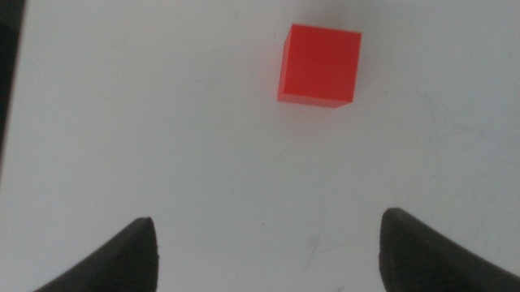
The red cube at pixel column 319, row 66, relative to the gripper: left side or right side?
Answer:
Should be right.
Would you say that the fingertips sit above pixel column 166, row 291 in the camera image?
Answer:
Yes.
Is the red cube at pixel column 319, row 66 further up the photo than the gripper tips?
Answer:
Yes.
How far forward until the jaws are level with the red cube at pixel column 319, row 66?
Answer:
Around 0.159 meters to go.
